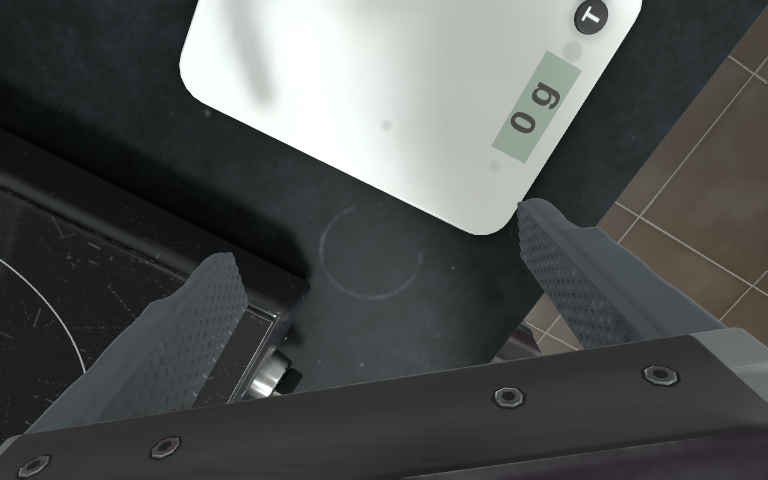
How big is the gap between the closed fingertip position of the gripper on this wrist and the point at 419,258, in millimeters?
148

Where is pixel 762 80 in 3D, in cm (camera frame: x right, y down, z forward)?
(88.7, -37.4, 110.6)

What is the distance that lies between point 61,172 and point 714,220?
4.644 ft

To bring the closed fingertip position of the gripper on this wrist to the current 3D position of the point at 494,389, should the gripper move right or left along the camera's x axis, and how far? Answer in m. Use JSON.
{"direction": "right", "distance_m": 0.019}

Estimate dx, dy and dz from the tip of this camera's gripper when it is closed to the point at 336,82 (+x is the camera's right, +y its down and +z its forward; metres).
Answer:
(-0.025, -0.097, 0.086)

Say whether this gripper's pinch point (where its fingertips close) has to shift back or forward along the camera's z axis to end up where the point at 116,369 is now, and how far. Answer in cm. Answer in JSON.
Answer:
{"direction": "back", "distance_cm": 7.2}

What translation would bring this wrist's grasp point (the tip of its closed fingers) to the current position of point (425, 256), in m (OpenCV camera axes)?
(0.032, 0.006, 0.145)

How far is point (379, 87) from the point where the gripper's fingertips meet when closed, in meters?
0.128

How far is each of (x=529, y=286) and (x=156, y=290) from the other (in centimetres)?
24.4

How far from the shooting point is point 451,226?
322 mm

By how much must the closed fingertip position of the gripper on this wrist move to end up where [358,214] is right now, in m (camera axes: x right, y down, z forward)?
(-0.015, -0.023, 0.134)

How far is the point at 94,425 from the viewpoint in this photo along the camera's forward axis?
3.06 inches

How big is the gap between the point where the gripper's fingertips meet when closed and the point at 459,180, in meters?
0.125

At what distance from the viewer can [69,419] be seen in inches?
3.86

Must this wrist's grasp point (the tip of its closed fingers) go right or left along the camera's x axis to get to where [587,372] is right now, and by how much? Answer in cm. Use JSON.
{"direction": "right", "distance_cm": 3.2}

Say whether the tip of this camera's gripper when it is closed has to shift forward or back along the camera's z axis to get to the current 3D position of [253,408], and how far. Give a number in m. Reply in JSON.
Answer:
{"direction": "back", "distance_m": 0.111}

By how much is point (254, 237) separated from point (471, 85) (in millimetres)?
173

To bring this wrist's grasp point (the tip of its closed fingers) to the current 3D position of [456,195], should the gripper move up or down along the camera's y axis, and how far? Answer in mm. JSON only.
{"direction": "up", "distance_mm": 34}

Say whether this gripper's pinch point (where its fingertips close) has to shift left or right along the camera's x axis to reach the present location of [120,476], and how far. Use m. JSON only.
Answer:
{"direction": "left", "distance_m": 0.034}

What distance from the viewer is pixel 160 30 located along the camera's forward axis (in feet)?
0.914
